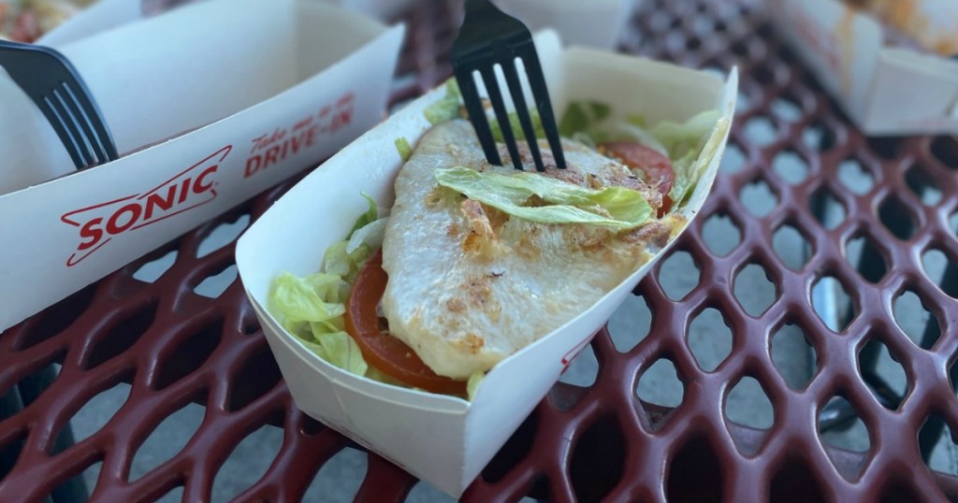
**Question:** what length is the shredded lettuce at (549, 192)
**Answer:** approx. 72 millimeters

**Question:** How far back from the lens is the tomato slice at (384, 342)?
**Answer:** approx. 353 millimeters

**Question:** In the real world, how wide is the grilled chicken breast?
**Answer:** approx. 94 millimeters

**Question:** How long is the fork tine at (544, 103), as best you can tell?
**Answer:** approx. 44 millimeters

